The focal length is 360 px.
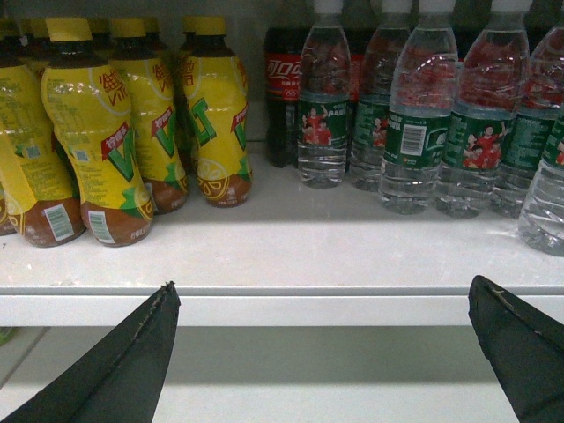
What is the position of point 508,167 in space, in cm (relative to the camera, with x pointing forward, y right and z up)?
(38.2, 23.9, 5.8)

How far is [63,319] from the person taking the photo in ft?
1.010

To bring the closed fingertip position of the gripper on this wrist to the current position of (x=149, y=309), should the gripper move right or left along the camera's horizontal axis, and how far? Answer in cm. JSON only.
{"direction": "left", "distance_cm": 4.3}

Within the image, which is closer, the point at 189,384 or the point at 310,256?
the point at 310,256

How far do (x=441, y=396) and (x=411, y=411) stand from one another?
0.164ft

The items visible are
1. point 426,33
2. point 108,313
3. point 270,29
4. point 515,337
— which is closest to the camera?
point 515,337

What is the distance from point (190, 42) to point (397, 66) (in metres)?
0.213

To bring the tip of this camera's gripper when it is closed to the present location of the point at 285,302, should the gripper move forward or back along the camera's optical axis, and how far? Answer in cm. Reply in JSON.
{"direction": "forward", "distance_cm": 20.5}

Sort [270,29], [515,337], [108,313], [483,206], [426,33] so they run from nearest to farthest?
[515,337], [108,313], [426,33], [483,206], [270,29]

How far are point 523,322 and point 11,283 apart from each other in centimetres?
37.9

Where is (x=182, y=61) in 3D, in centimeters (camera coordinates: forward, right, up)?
(36.0, -11.0, 16.4)

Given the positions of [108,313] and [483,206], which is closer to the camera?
[108,313]

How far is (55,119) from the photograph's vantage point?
0.290 m

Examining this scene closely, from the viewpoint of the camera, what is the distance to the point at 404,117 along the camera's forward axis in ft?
1.191

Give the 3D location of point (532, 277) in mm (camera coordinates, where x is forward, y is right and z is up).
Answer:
(320, 222, -52)

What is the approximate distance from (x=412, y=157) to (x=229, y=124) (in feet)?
0.653

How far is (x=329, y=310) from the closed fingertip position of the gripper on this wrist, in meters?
0.217

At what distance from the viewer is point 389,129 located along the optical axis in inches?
15.07

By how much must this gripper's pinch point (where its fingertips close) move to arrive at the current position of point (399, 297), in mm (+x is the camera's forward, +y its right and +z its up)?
(205, 86, -44)

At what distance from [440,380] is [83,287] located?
1.540 feet

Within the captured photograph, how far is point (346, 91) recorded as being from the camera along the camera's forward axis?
42.1cm

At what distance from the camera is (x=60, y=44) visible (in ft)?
0.907

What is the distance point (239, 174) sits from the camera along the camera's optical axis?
41.1 centimetres

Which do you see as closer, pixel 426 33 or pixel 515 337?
pixel 515 337

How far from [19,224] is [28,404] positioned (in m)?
0.354

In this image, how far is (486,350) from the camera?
0.304ft

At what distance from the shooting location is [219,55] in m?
0.349
